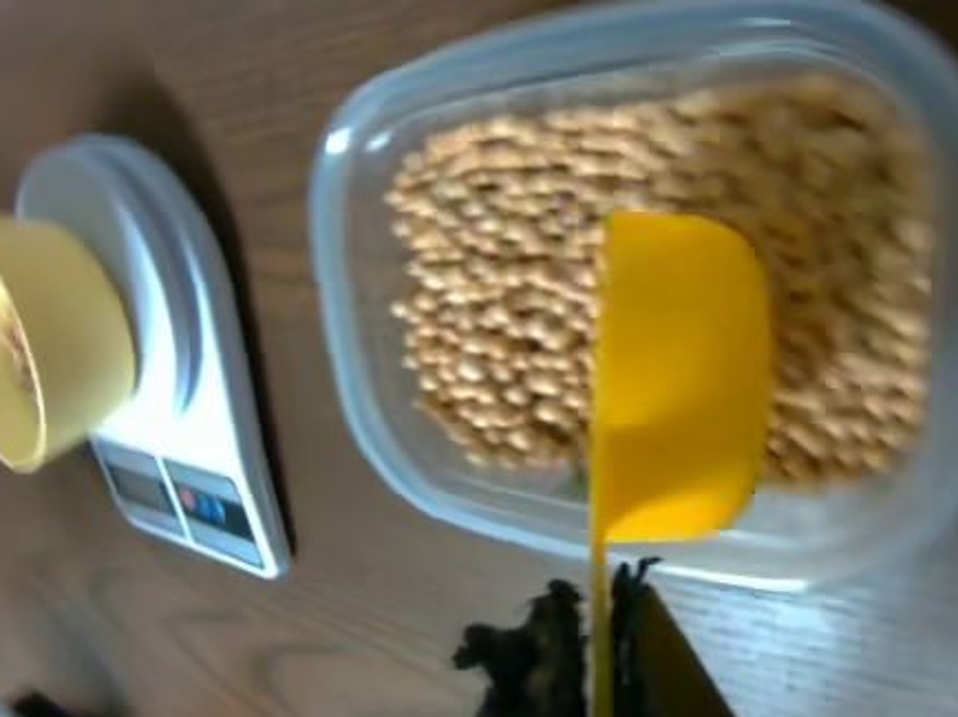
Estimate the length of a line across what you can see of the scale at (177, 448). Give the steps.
Physical span ≈ 22.5 cm
Edge pixels: (89, 135), (223, 562)
Span in pixels = √((223 - 89)² + (562 - 135)²) = 448 px
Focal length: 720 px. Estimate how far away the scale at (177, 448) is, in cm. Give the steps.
Depth = focal length × physical span / span in pixels = 720 × 22.5 / 448 = 36.2 cm
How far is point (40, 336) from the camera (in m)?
0.286
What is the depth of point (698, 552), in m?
0.164
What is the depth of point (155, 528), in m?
0.427
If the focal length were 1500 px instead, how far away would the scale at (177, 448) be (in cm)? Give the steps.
Depth = focal length × physical span / span in pixels = 1500 × 22.5 / 448 = 75.3 cm
